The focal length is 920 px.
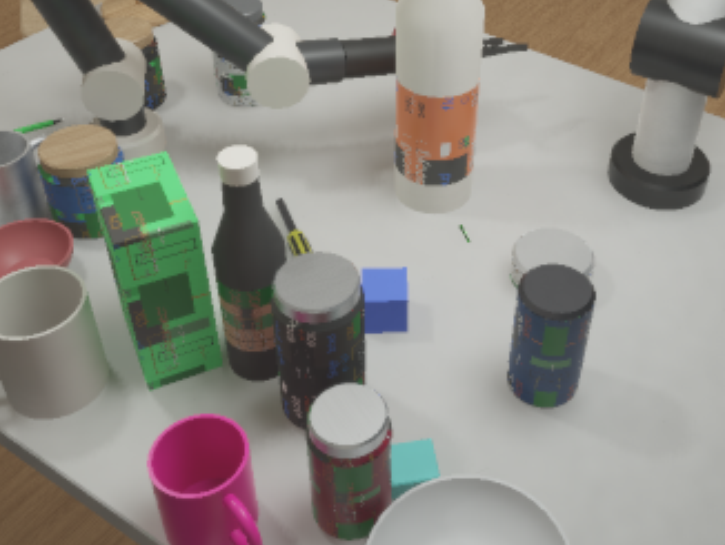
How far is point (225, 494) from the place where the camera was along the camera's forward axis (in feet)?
2.29

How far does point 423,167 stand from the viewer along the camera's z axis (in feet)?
3.22

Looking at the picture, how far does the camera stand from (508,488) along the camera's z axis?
733 mm

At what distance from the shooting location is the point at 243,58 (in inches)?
37.94

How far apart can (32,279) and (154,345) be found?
121mm

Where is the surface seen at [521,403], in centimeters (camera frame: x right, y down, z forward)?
(14.5, 11.7, 83.5)

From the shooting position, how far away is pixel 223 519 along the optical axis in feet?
2.34

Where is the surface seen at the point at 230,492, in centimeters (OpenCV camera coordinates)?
(-9.2, 15.6, 69.9)

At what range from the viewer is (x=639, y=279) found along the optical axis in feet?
3.10

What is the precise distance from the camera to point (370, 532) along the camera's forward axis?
2.436 feet

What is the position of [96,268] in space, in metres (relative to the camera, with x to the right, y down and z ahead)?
(-0.264, -0.007, 0.976)

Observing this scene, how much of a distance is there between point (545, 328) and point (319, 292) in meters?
0.19

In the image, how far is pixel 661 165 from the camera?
1.00 metres

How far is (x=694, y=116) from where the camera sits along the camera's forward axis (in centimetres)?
95.8
